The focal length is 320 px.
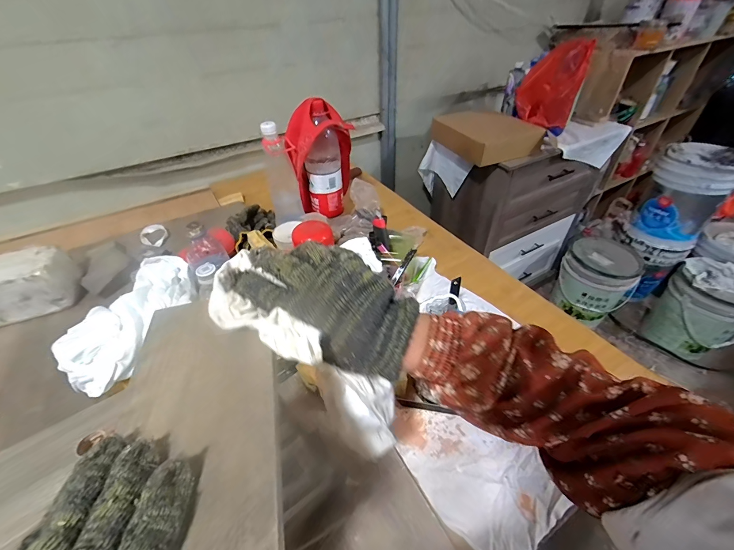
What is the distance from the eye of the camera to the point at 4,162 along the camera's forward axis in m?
0.81

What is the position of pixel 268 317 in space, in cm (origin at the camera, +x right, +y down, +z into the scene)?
(-7.1, 3.1, 22.7)

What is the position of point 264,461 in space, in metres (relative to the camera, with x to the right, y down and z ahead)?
(-0.056, 0.101, 0.172)

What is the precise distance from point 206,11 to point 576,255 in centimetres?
162.5

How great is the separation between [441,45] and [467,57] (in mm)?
172

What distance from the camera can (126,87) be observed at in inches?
34.24

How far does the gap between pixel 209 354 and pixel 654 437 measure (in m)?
0.30

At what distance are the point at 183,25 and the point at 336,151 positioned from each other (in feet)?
1.82

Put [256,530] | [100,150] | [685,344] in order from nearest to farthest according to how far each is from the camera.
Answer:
[256,530] → [100,150] → [685,344]

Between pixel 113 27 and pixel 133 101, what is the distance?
0.563 ft

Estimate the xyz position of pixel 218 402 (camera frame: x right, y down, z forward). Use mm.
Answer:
(-94, 80, 199)

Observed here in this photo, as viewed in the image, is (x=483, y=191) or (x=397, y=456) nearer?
(x=397, y=456)

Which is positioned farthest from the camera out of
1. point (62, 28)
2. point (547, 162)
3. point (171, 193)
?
point (547, 162)

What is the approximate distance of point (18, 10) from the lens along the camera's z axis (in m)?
0.70

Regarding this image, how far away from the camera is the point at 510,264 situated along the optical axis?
156.4 centimetres

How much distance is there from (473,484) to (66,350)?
619 mm

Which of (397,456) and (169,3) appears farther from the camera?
(169,3)

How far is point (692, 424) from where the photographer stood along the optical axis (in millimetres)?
208

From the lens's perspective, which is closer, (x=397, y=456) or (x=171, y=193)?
(x=397, y=456)

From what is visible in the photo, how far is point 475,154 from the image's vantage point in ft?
3.42

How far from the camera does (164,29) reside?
82.0 centimetres

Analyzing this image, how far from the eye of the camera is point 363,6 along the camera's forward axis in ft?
3.15

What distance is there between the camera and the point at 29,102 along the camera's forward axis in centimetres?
79.2
